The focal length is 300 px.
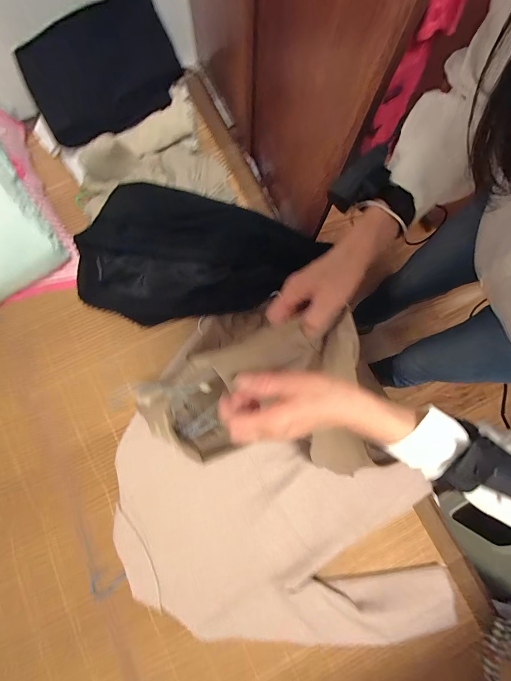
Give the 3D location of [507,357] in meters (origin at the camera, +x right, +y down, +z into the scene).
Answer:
(0.426, 0.028, 0.503)

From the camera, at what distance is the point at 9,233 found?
0.609m

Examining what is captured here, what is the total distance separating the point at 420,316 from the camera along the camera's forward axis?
1.214 meters

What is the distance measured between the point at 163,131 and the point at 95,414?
676 millimetres

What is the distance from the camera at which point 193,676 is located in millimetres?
611

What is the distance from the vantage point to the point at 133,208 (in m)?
0.653

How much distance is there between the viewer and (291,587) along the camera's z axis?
59.4 centimetres

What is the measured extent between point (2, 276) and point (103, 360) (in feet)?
0.883

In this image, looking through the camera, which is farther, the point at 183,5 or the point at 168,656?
the point at 183,5

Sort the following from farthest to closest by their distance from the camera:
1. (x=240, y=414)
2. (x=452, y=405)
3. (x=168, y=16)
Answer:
1. (x=452, y=405)
2. (x=168, y=16)
3. (x=240, y=414)

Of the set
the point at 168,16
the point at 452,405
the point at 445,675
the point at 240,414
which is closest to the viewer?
the point at 240,414

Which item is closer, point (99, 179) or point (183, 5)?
point (99, 179)

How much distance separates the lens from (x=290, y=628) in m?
0.568

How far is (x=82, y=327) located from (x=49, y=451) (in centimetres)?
29.1

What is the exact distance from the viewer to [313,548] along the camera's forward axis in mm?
619

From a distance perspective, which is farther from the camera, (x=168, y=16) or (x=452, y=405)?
(x=452, y=405)

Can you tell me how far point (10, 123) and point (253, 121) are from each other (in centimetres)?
57.9

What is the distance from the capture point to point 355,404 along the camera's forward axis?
273 mm

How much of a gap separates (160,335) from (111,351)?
11.9cm

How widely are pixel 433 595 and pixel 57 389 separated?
91.3 cm

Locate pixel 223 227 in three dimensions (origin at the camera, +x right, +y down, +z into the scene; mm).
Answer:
(-74, -259, 680)

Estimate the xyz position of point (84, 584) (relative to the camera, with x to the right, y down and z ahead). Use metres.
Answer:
(-0.364, 0.517, 0.630)

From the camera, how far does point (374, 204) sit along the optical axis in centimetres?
31.5
